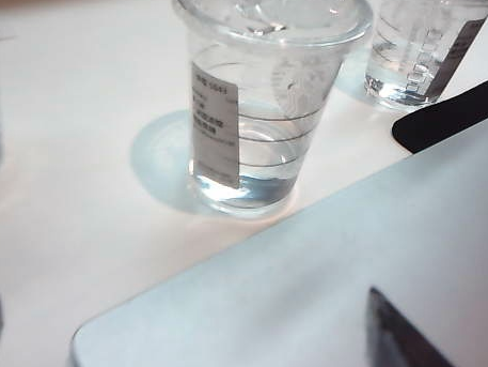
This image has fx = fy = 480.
<question>Sweeping your eyes right to left across the picture, which one do you see second, the coffee cup or the laptop?</question>
<answer>the coffee cup</answer>
<question>If a hand at the photo's centre reaches for the laptop, does it go left or right?</question>
<answer>right</answer>
